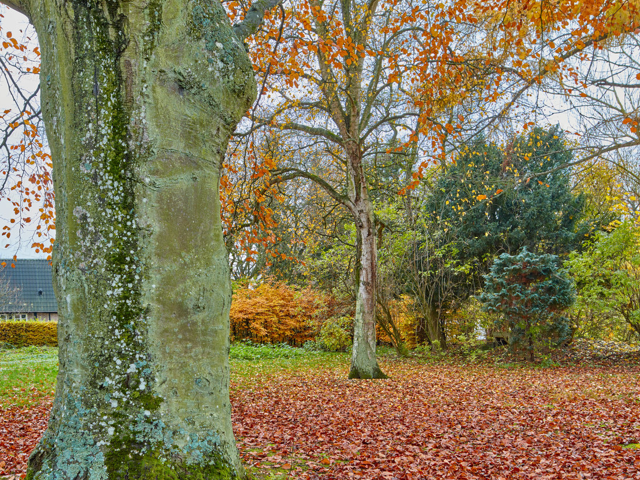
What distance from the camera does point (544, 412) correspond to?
7457 mm

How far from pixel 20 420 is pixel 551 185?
53.0 feet

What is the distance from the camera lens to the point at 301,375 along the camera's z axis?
1219cm

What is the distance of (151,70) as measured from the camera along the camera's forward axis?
9.81ft

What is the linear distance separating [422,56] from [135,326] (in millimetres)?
7277

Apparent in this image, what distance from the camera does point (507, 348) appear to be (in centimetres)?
1530

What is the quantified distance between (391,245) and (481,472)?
11927 millimetres

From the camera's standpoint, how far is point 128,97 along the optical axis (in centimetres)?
295

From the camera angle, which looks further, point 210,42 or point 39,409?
point 39,409

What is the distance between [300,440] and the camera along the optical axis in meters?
5.76

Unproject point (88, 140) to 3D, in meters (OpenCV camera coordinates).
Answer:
(-1.32, -0.56, 2.92)

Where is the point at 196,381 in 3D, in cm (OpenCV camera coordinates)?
(-70, 81, 295)

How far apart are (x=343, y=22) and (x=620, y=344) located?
12330mm

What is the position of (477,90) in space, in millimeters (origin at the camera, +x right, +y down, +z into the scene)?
(2638, -2526, 9406)

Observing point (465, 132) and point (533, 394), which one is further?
point (465, 132)

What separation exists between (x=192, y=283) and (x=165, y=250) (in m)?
0.24

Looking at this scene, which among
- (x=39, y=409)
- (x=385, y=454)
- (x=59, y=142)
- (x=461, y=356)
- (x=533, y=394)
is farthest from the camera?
(x=461, y=356)

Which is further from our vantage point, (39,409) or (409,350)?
(409,350)

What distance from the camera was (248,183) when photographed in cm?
963

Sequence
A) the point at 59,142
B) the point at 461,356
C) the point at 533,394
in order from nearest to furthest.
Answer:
the point at 59,142 < the point at 533,394 < the point at 461,356

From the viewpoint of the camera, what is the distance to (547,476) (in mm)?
4778

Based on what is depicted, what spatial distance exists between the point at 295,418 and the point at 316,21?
7.61m

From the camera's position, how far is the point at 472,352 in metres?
16.3
